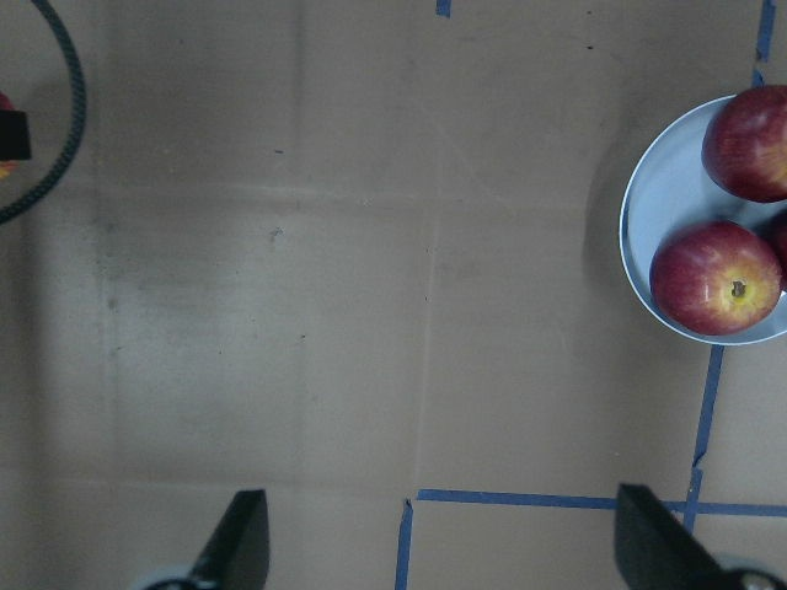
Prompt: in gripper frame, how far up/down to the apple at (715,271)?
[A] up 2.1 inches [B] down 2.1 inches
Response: [A] up 2.1 inches

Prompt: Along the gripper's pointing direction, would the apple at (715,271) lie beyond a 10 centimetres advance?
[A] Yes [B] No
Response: [A] Yes

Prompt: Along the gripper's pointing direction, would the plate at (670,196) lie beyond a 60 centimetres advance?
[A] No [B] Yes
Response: [A] No

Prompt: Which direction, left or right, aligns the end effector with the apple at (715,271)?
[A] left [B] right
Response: [B] right

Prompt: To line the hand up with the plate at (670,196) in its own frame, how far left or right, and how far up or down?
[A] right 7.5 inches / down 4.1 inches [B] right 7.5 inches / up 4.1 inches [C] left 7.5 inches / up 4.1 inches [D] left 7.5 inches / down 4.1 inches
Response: [B] right 7.5 inches / up 4.1 inches

